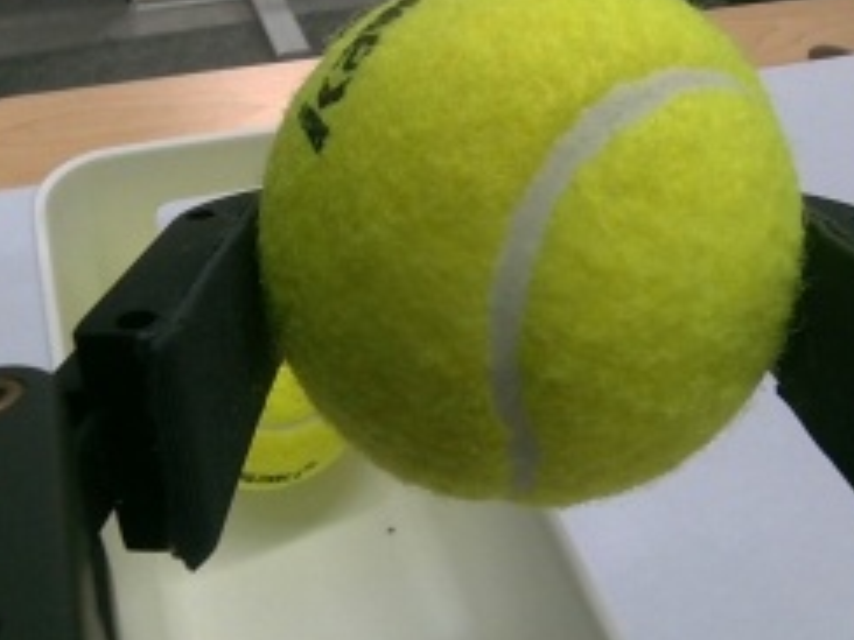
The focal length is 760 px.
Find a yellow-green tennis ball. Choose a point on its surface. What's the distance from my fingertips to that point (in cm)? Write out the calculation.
Where the fingertips would meet: at (505, 278), depth ~ 10.8 cm
Yellow-green tennis ball: at (530, 201), depth ~ 7.7 cm
Forward = object depth - fingertip depth = 7.7 - 10.8 = -3.1 cm
Right of the fingertips ~ 0.1 cm
Down from the fingertips ~ -0.7 cm
Distance = sqrt(forward**2 + right**2 + down**2) = sqrt((-3.1)**2 + 0.1**2 + (-0.7)**2) = 3.2 cm
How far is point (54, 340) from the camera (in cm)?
17.5
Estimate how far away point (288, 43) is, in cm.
158.8
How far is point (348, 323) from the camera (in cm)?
8.6
